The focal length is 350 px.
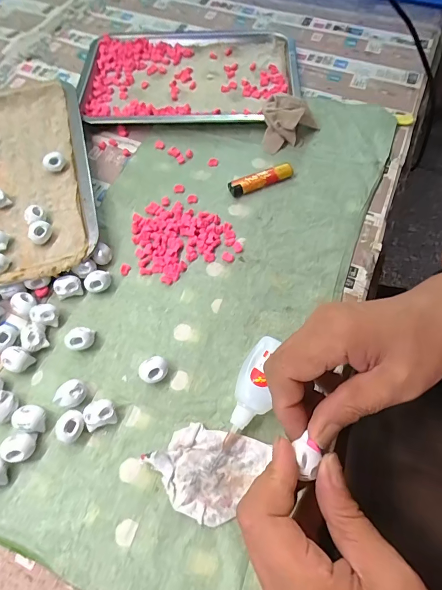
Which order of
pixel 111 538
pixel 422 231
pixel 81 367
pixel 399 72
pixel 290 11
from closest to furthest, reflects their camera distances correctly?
pixel 111 538 → pixel 81 367 → pixel 399 72 → pixel 290 11 → pixel 422 231

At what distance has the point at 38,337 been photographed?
1.090ft

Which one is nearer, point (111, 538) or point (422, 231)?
point (111, 538)

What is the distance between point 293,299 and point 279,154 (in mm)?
203

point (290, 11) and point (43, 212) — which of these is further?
point (290, 11)

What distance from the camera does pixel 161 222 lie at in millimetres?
403

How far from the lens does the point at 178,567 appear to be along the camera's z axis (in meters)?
0.262

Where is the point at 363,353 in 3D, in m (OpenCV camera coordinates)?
(0.084, 0.035, 0.208)

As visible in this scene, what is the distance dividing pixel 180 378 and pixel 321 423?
0.483 ft

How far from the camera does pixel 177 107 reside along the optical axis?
0.490 meters

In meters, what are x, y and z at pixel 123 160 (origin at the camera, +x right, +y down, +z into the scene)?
(-0.125, -0.173, 0.453)

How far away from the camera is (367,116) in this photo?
0.464 m

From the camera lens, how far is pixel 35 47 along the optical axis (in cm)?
55.8

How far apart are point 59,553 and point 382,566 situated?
0.229m

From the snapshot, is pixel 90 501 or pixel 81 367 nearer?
pixel 90 501

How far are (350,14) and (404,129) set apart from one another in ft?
0.842

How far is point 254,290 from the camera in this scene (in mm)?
367

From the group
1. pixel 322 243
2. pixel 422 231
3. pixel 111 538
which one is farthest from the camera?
pixel 422 231

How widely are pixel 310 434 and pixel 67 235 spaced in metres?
0.324

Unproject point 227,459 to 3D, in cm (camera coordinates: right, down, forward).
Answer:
(0.5, 13.5, 29.0)

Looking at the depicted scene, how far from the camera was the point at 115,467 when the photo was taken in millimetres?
293

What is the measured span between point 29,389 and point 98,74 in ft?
1.513

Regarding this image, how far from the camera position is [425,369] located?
0.206 meters
